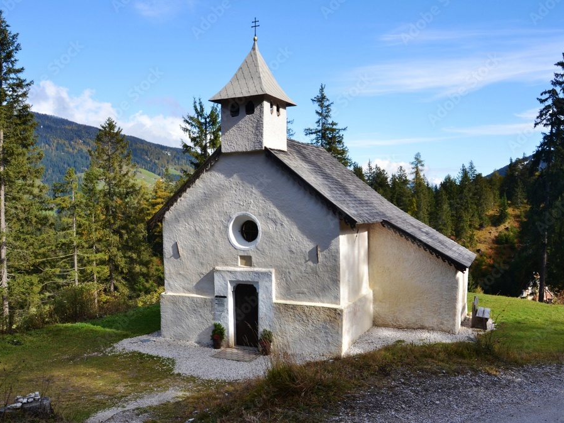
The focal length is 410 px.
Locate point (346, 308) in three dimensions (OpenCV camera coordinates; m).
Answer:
(1.87, 2.81, 11.74)

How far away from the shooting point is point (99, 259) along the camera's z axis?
3228cm

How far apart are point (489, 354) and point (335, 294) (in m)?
4.20

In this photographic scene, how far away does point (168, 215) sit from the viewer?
14.3 metres

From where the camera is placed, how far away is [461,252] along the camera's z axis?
48.5ft

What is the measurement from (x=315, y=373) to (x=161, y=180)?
138 feet

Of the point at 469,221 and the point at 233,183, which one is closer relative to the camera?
the point at 233,183

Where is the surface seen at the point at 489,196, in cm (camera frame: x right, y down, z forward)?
(2908, -212, 5608)

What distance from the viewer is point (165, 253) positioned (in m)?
14.4

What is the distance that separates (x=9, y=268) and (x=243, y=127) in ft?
60.8

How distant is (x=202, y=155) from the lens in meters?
33.0

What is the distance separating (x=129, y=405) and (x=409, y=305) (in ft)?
29.3

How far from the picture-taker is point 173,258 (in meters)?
14.2

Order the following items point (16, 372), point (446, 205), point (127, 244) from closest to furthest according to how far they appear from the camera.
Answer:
point (16, 372) < point (127, 244) < point (446, 205)

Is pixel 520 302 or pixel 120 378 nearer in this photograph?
pixel 120 378

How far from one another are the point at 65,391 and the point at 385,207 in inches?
486

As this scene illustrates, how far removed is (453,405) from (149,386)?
7.15m

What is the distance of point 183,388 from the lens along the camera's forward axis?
10067mm

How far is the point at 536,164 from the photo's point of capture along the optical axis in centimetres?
2714

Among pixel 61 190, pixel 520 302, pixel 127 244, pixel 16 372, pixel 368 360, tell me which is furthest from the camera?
pixel 127 244

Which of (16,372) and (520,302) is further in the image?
(520,302)

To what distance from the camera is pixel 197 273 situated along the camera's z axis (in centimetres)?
1376

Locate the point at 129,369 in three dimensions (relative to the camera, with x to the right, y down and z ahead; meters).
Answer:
(-4.33, 4.52, 11.69)
